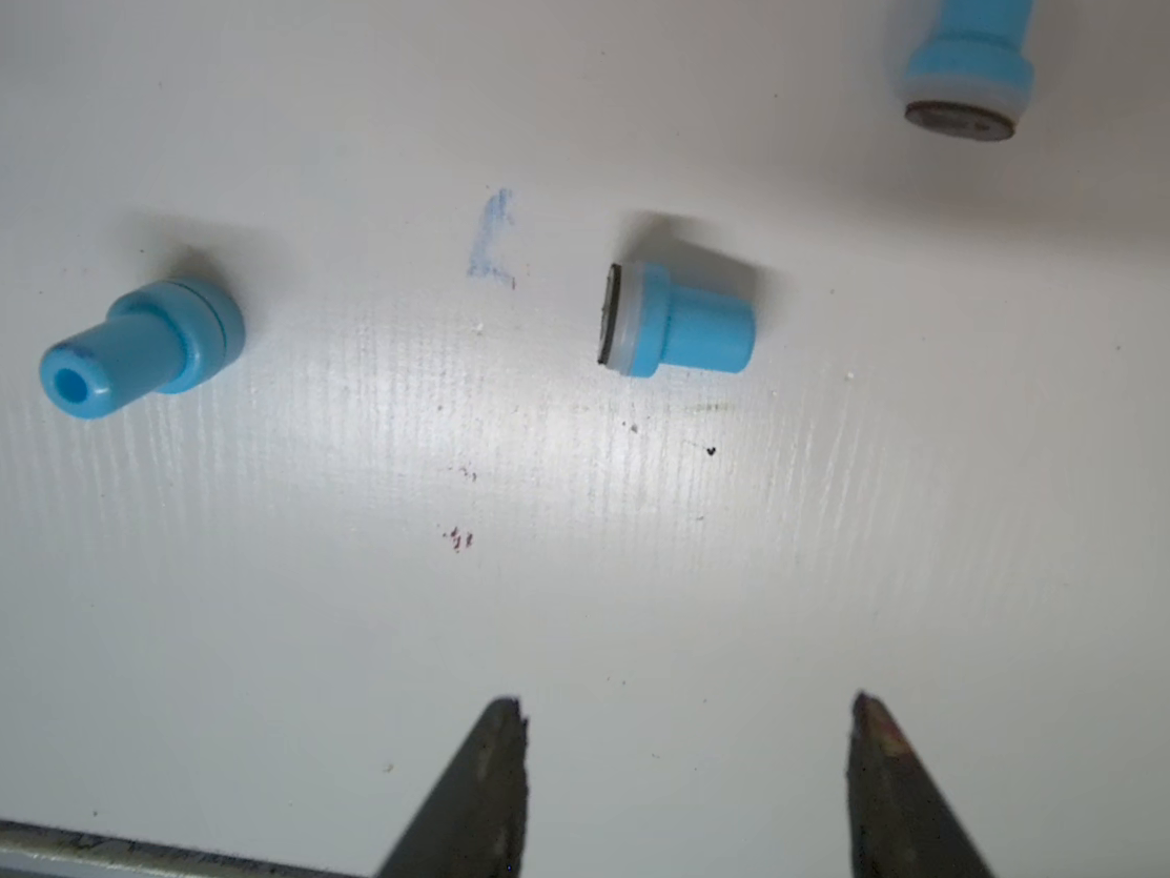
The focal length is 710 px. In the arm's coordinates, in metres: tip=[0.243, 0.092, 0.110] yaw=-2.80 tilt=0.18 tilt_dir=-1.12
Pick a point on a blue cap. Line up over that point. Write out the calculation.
Blue cap: pixel (968, 84)
Going straight down, the gripper lands at: (697, 432)
Gap right in the image ≈ 0.053 m
Gap up in the image ≈ 0.084 m
Image right, in the arm's axes = (cos(yaw), sin(yaw)) = (cos(-2.80), sin(-2.80)) = (-0.942, -0.335)
Image up, in the arm's axes = (-sin(yaw), cos(yaw)) = (0.335, -0.942)
Move = gap right × image right + gap up × image up = 0.053 × (-0.942, -0.335) + 0.084 × (0.335, -0.942) = (-0.022, -0.097) m
New position = tip + move = (0.243, 0.092) + (-0.022, -0.097) = (0.221, -0.005) m
Length of the move = √((-0.022)² + (-0.097)²) = 0.099 m
Lined up to begin with (within 0.02 m)? 0.099 ≥ 0.02, so no
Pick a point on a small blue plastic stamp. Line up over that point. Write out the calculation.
Small blue plastic stamp: pixel (169, 339)
Going straight down, the gripper lands at: (697, 432)
Gap right in the image ≈ -0.129 m
Gap up in the image ≈ 0.029 m
Image right, in the arm's axes = (cos(yaw), sin(yaw)) = (cos(-2.80), sin(-2.80)) = (-0.942, -0.335)
Image up, in the arm's axes = (-sin(yaw), cos(yaw)) = (0.335, -0.942)
Move = gap right × image right + gap up × image up = -0.129 × (-0.942, -0.335) + 0.029 × (0.335, -0.942) = (0.131, 0.016) m
New position = tip + move = (0.243, 0.092) + (0.131, 0.016) = (0.374, 0.108) m
Length of the move = √(0.131² + 0.016²) = 0.132 m
Lined up to begin with (within 0.02 m)? 0.132 ≥ 0.02, so no
